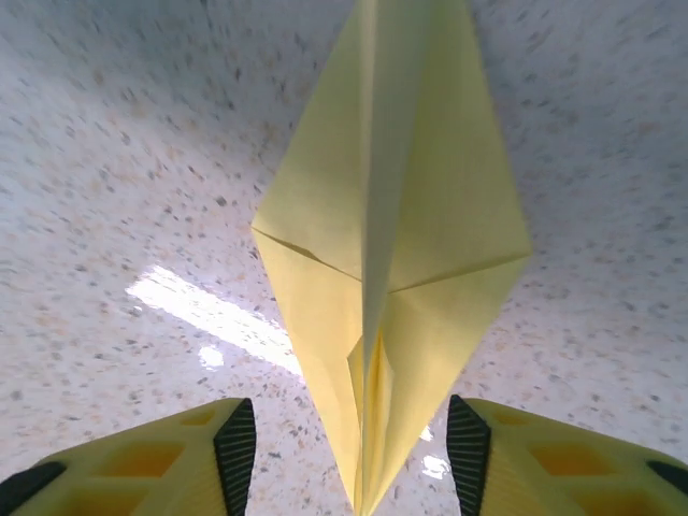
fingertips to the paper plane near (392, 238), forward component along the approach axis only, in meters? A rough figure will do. About 0.07 m.
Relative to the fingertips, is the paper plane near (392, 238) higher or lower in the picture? Higher.
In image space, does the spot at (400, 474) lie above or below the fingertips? Below.
